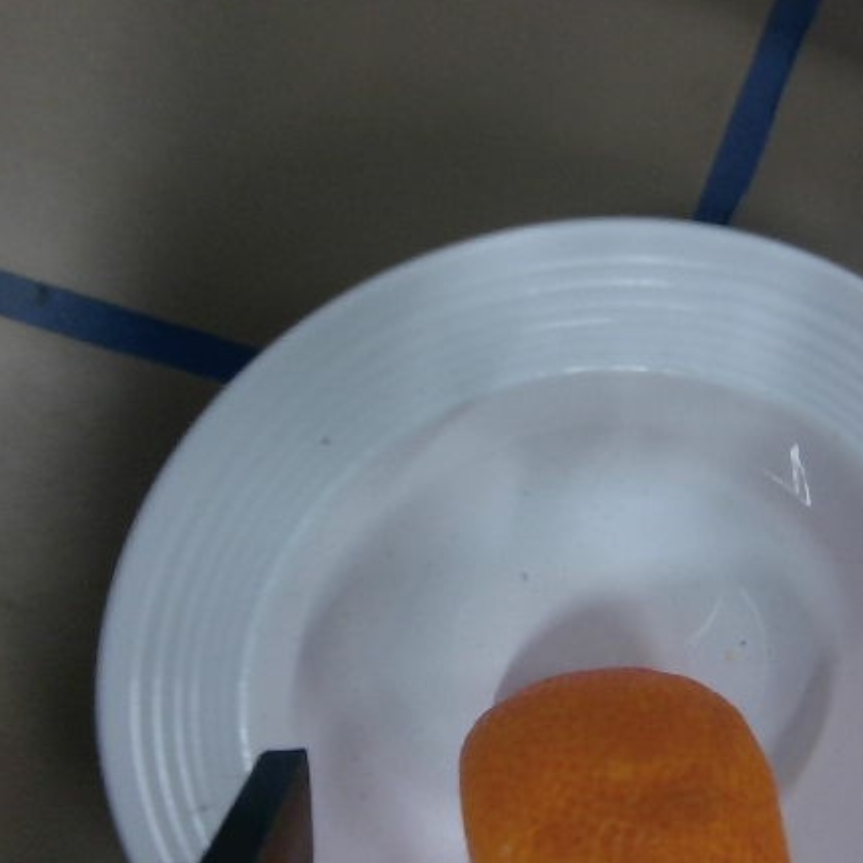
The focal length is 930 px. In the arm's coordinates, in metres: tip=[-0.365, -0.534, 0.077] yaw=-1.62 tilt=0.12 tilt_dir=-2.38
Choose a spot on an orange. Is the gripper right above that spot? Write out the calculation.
Orange: at (631, 797)
Spot straight below the gripper: (558, 682)
Gap right in the image ≈ 0.011 m
Gap up in the image ≈ -0.014 m
Image right, in the arm's axes = (cos(yaw), sin(yaw)) = (cos(-1.62), sin(-1.62)) = (-0.049, -0.999)
Image up, in the arm's axes = (-sin(yaw), cos(yaw)) = (0.999, -0.049)
Move = gap right × image right + gap up × image up = 0.011 × (-0.049, -0.999) + (-0.014) × (0.999, -0.049) = (-0.015, -0.010) m
Target = tip + move = (-0.365, -0.534) + (-0.015, -0.010) = (-0.380, -0.544) m
Distance to move = √((-0.015)² + (-0.010)²) = 0.018 m
Lined up (within 0.02 m)? 0.018 < 0.02, so yes
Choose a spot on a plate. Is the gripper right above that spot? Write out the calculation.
Plate: at (568, 277)
Spot straight below the gripper: (558, 682)
Gap right in the image ≈ 0.004 m
Gap up in the image ≈ 0.083 m
Image right, in the arm's axes = (cos(yaw), sin(yaw)) = (cos(-1.62), sin(-1.62)) = (-0.049, -0.999)
Image up, in the arm's axes = (-sin(yaw), cos(yaw)) = (0.999, -0.049)
Move = gap right × image right + gap up × image up = 0.004 × (-0.049, -0.999) + 0.083 × (0.999, -0.049) = (0.083, -0.008) m
Target = tip + move = (-0.365, -0.534) + (0.083, -0.008) = (-0.282, -0.542) m
Distance to move = √(0.083² + (-0.008)²) = 0.083 m
Lined up (within 0.02 m)? 0.083 ≥ 0.02, so no
